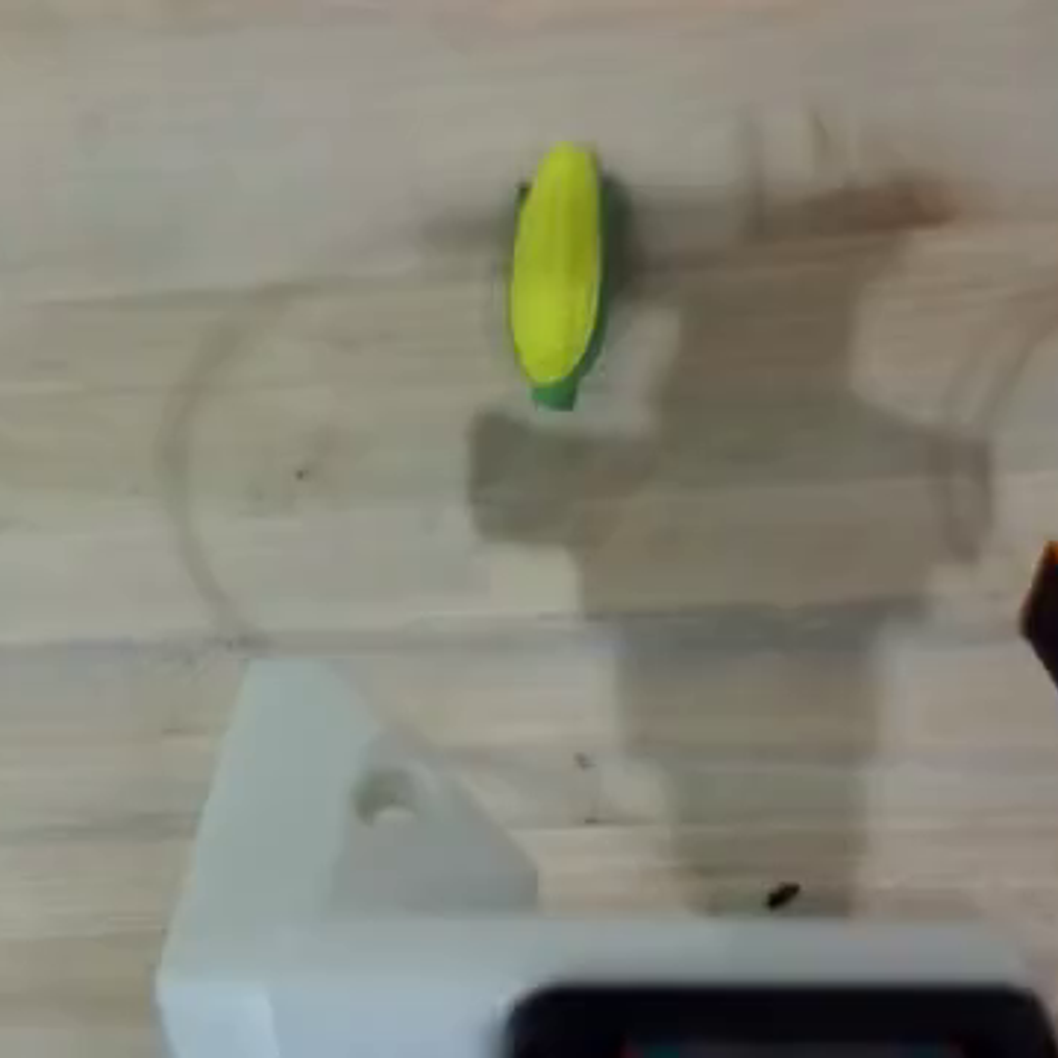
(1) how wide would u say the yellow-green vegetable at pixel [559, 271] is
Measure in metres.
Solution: 0.035 m
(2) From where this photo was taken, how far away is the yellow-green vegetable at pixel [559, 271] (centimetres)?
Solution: 36.4 cm
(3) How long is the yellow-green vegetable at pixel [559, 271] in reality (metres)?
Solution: 0.090 m
